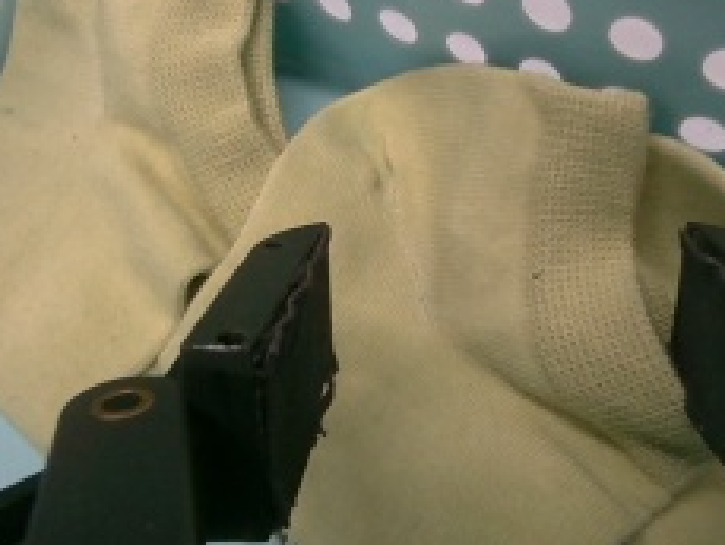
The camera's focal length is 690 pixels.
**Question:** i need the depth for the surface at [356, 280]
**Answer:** About 0.122m.

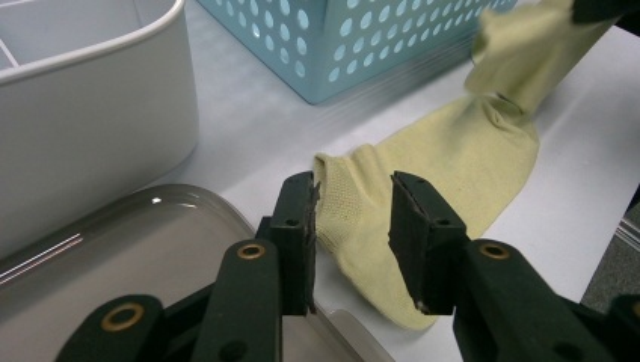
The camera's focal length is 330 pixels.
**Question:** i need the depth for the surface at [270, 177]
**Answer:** About 0.173m.

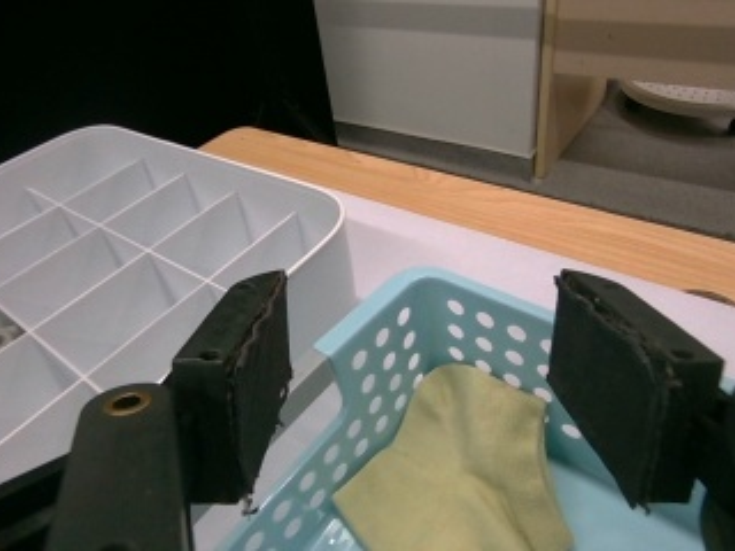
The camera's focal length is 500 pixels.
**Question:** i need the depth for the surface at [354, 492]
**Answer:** About 0.225m.

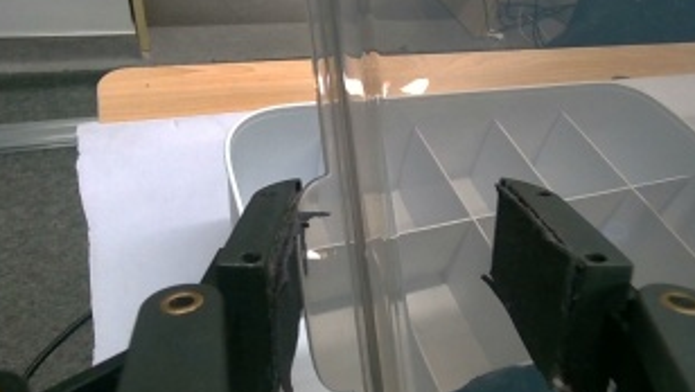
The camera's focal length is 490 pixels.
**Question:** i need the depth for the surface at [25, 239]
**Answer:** About 0.957m.

